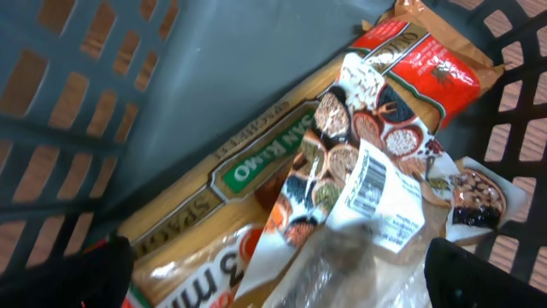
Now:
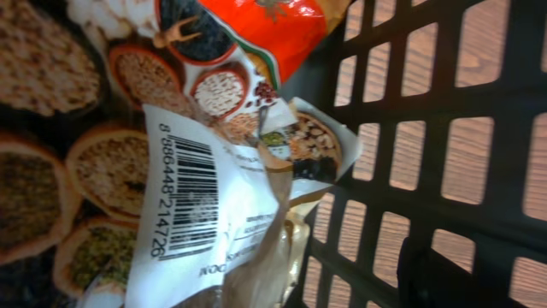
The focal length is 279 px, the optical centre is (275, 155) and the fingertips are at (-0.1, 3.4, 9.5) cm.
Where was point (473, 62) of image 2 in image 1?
out of view
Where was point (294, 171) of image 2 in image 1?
[454, 214]
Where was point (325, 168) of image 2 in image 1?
[487, 217]
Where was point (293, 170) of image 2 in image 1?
[453, 213]
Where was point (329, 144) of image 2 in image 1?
[494, 196]
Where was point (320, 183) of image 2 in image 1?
[480, 229]
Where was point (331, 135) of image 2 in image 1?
[497, 189]
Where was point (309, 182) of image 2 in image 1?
[470, 228]
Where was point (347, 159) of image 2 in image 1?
[511, 209]
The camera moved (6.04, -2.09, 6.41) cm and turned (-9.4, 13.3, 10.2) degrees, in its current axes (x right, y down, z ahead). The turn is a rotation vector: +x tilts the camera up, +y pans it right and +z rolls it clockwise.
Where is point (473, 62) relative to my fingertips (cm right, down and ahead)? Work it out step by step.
In image 1: out of view, so can't triangulate
Depth by eye ≈ 23.8 cm
Right of the camera ≈ 17.2 cm
Down from the camera ≈ -8.0 cm
Offset = (right, down, depth) - fingertips = (17.2, -8.0, 23.8) - (-0.1, 3.4, 9.5) = (17.3, -11.4, 14.3) cm
Is that point where the fingertips would close? no
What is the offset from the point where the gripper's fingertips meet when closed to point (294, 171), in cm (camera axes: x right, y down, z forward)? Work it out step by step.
In image 1: (454, 214)
Lens distortion: small
Corrected for the turn = (454, 214) rotated by (9.4, -13.3, -10.2) degrees = (375, 140)
Shift in x = 375 - 294 = 81 px
Pixels from centre = 375 - 275 = 100 px
Depth = (focal length × move right - pixels from centre × move ahead) / shift = (279 × 6.04 - 100 × 6.41) / 81 = (1685.16 - 641) / 81 = 1044.16 / 81 = 12.9 cm
Right of the camera = (x - centre x) × depth / focal length = (294 - 275) × 12.9 / 279 = 0.9 cm
Down from the camera = (y - centre y) × depth / focal length = (171 - 155) × 12.9 / 279 = 0.7 cm
Offset = (right, down, depth) - fingertips = (0.9, 0.7, 12.9) - (-0.1, 3.4, 9.5) = (1.0, -2.7, 3.4) cm
Is that point where the fingertips would close? no
